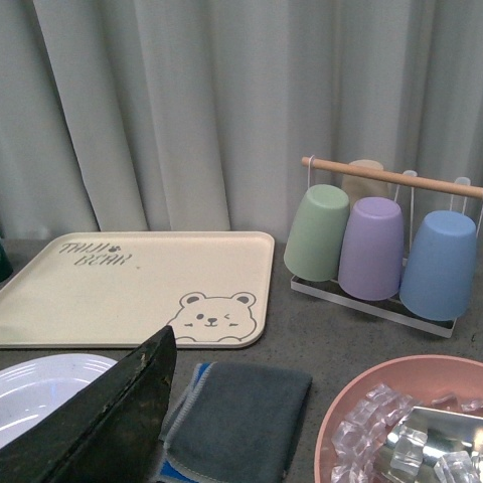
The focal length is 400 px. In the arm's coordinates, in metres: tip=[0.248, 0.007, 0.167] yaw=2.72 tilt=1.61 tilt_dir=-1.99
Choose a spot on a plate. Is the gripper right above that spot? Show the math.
Plate: pixel (18, 396)
Going straight down, the gripper lands: below the picture
Error right in the picture ≈ -0.297 m
Error up in the picture ≈ 0.203 m
Picture right, in the arm's axes = (cos(yaw), sin(yaw)) = (cos(2.72), sin(2.72)) = (-0.912, 0.409)
Picture up, in the arm's axes = (-sin(yaw), cos(yaw)) = (-0.409, -0.912)
Move = error right * picture right + error up * picture up = -0.297 * (-0.912, 0.409) + 0.203 * (-0.409, -0.912) = (0.188, -0.307) m
Target = tip + move = (0.248, 0.007) + (0.188, -0.307) = (0.436, -0.300) m
Distance to move = sqrt(0.188^2 + (-0.307)^2) = 0.360 m
Lined up (within 0.02 m)? 0.360 >= 0.02, so no
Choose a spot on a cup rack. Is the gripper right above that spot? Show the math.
Cup rack: pixel (389, 309)
Going straight down, the gripper lands: below the picture
Error right in the picture ≈ 0.100 m
Error up in the picture ≈ 0.342 m
Picture right, in the arm's axes = (cos(yaw), sin(yaw)) = (cos(2.72), sin(2.72)) = (-0.912, 0.409)
Picture up, in the arm's axes = (-sin(yaw), cos(yaw)) = (-0.409, -0.912)
Move = error right * picture right + error up * picture up = 0.100 * (-0.912, 0.409) + 0.342 * (-0.409, -0.912) = (-0.231, -0.271) m
Target = tip + move = (0.248, 0.007) + (-0.231, -0.271) = (0.017, -0.264) m
Distance to move = sqrt((-0.231)^2 + (-0.271)^2) = 0.356 m
Lined up (within 0.02 m)? 0.356 >= 0.02, so no
